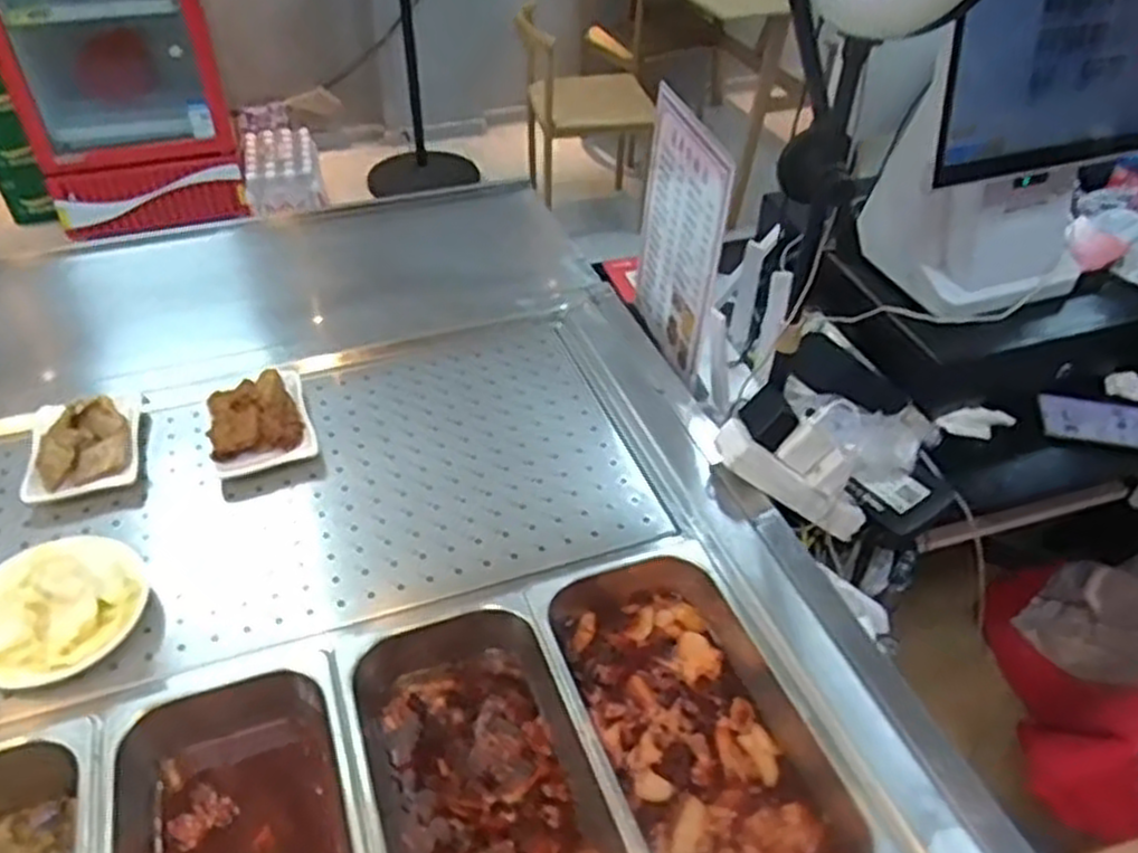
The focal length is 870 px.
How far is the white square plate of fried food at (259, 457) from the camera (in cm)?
88.1
